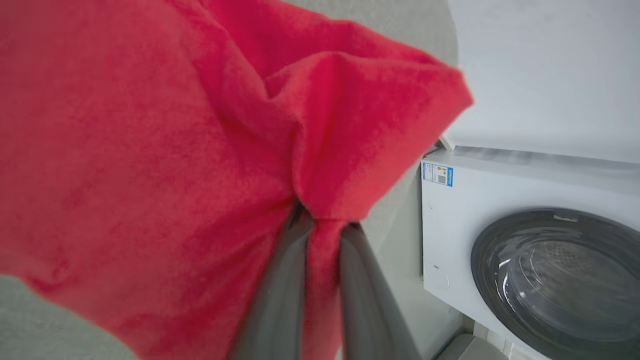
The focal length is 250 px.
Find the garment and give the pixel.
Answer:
[150,150]

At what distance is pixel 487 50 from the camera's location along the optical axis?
49.9 centimetres

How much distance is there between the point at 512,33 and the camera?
1.450ft

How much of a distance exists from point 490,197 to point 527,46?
0.41 meters

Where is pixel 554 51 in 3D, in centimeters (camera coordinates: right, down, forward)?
(43.9, -23.5, 43.1)

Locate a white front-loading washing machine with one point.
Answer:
[530,250]

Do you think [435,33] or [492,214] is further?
[492,214]

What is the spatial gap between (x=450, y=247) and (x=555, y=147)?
429mm

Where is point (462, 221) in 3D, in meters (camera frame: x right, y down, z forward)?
(0.482, 0.147, 0.808)

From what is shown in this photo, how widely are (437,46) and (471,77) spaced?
0.40m

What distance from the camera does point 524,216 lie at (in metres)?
0.62

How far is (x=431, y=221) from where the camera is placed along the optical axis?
879 mm

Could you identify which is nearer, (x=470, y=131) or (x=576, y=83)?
(x=576, y=83)

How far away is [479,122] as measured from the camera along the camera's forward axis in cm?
69.9

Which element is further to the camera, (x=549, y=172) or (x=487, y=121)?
(x=487, y=121)

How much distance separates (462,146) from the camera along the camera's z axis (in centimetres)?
82.9

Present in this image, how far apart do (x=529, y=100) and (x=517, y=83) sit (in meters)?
0.06

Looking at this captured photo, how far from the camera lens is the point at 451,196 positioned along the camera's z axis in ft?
2.65

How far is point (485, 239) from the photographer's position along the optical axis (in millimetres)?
764
